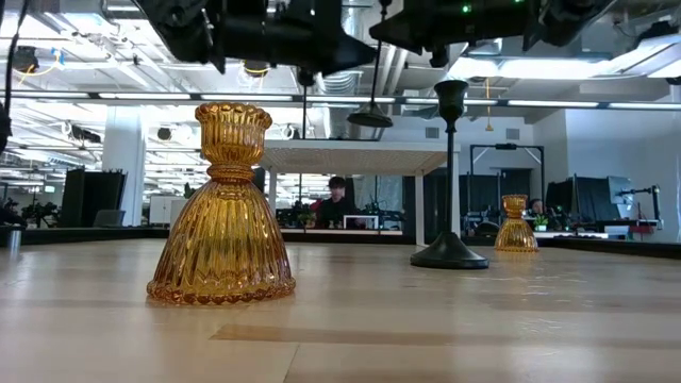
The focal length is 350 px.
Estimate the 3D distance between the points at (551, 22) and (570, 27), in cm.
2.1
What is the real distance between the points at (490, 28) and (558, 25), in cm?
7.5
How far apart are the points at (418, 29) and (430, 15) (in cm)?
2.1
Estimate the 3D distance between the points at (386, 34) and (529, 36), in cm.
18.3
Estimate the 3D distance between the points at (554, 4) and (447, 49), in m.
0.155
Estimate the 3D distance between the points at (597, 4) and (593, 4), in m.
0.006
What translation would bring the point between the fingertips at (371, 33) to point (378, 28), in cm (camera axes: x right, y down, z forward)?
0.8, -0.2, -1.2
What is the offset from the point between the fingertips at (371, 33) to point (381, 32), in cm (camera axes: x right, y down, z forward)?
1.2, 0.6, -1.6
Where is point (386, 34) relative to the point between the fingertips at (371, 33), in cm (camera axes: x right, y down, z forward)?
1.9, 1.1, -2.2
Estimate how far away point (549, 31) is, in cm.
43.0
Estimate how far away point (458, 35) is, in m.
0.451
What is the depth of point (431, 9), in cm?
41.3
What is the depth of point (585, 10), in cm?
39.4
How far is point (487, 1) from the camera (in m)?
0.423
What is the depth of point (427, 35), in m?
0.458
